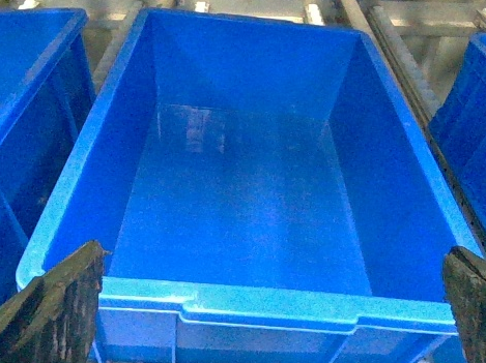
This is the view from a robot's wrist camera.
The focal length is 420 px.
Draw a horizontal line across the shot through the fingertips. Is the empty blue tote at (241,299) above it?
No.
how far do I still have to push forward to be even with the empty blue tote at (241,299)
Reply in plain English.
Around 11.8 cm forward.
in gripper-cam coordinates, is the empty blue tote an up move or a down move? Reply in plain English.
Should be down.
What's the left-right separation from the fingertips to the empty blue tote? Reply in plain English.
Looks like 0.1 cm left.
